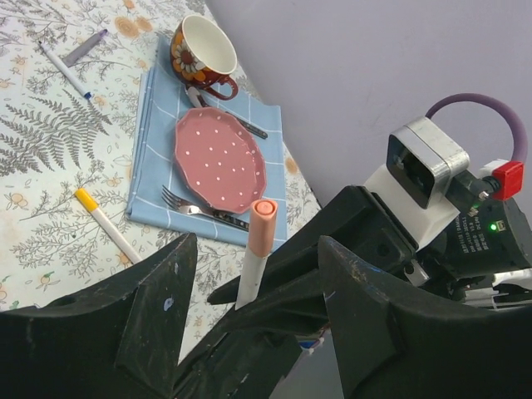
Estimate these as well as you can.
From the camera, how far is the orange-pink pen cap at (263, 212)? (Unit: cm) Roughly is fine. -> 15 cm
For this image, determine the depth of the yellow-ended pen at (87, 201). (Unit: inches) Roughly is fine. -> 15 in
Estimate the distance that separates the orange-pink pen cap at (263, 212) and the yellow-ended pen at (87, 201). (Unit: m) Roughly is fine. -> 0.32 m
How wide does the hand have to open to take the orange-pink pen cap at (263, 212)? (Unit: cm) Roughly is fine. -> 1 cm
